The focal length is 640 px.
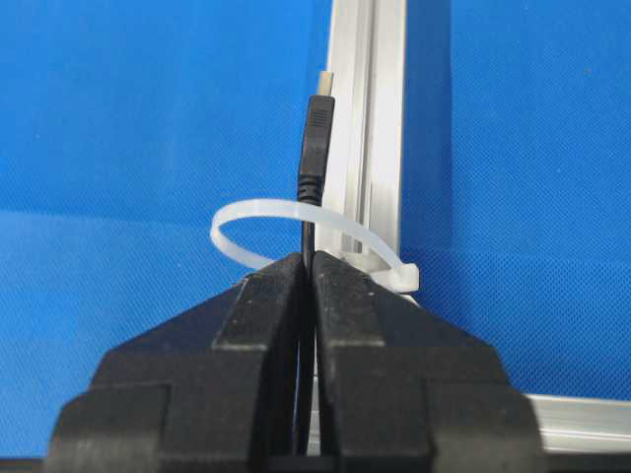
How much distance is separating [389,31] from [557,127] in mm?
80

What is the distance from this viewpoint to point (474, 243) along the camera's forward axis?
0.794 ft

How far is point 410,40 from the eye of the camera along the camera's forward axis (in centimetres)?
28.3

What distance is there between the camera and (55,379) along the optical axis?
0.22 meters

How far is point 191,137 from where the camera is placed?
265 mm

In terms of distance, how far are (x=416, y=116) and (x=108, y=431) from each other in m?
0.22

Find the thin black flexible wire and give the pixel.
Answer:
(308, 239)

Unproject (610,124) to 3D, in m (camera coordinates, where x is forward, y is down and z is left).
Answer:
(0.263, -0.050, -0.123)

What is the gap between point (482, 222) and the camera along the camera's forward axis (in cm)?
24.6

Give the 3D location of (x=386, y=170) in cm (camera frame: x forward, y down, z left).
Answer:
(22.4, -2.6, -2.6)

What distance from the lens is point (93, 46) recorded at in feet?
0.94

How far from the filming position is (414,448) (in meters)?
0.07

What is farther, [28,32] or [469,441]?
[28,32]

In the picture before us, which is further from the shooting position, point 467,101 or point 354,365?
point 467,101

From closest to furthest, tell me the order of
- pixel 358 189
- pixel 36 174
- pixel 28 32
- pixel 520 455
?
pixel 520 455
pixel 358 189
pixel 36 174
pixel 28 32

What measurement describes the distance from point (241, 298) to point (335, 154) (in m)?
0.13

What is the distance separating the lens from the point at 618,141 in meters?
0.26

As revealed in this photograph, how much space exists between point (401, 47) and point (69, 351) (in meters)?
0.17
